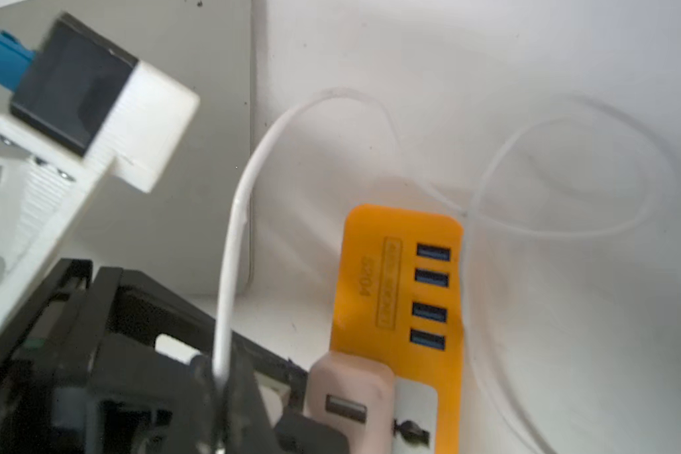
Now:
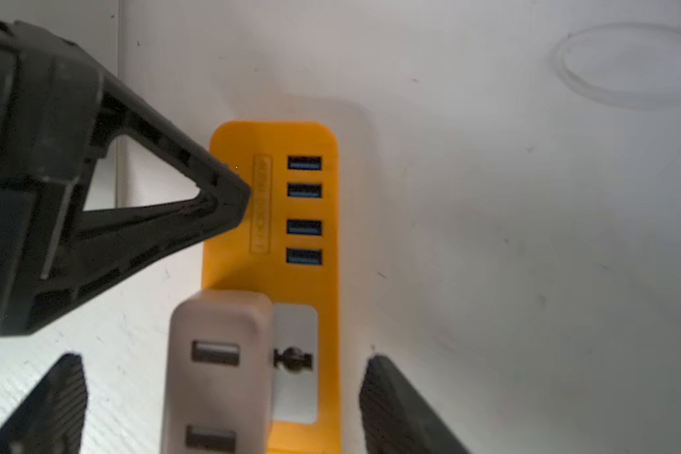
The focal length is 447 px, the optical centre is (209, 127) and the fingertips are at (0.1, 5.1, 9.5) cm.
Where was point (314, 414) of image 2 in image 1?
out of view
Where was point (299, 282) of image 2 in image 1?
[422, 362]
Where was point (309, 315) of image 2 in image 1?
[429, 395]
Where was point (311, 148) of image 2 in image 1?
[440, 239]
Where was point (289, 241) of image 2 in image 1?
[414, 322]
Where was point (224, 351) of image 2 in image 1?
[353, 409]
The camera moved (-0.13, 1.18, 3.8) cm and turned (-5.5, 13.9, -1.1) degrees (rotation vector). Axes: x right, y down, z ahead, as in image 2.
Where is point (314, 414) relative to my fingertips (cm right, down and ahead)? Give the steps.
Same point in image 1: out of view, so can't triangulate
Depth by eye ~ 14.9 cm
Right of the camera ~ 3.5 cm
Down from the camera ~ 8.9 cm
From the fingertips = (right, down, depth) - fingertips = (3.5, 8.9, 14.9) - (0.1, 5.1, 9.5) = (3.4, 3.8, 5.4) cm
Between the fingers? no
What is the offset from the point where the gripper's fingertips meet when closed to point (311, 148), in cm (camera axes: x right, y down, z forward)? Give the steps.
Same point in image 1: (440, 239)
Lens distortion: small, but non-square pixels can throw off triangulation
Depth by eye ~ 17.1 cm
Right of the camera = (x - centre x) * depth / focal length = (311 - 209) * 17.1 / 447 = 3.9 cm
Down from the camera = (y - centre y) * depth / focal length = (148 - 127) * 17.1 / 447 = 0.8 cm
From the fingertips = (right, down, depth) - fingertips = (3.9, 0.8, 17.1) - (0.1, 5.1, 9.5) = (3.8, -4.3, 7.6) cm
Between the fingers? no
